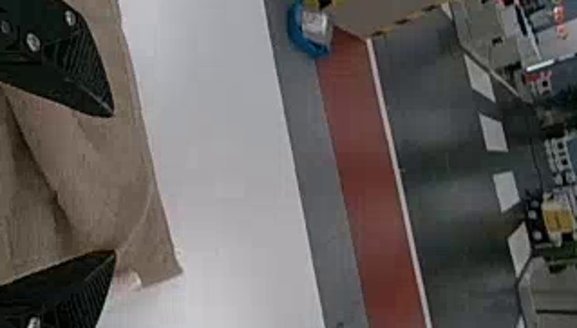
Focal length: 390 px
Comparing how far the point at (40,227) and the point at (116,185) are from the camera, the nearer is the point at (40,227).
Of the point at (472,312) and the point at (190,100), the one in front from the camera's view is the point at (190,100).
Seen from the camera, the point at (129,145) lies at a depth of 299 mm.
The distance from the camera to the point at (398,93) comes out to 3404 mm.
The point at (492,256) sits 4886 mm from the camera.
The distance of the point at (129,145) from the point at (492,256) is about 5383 mm.
